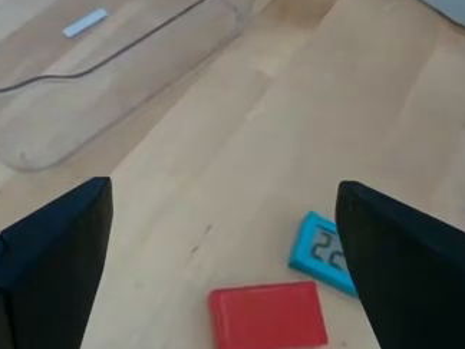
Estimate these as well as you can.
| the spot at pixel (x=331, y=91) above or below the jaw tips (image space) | above |
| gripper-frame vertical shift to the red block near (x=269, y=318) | 0.137 meters down |
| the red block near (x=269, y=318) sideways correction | 0.039 meters to the right |
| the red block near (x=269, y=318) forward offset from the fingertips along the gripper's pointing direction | 0.108 meters |
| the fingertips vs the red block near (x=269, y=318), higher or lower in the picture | higher |
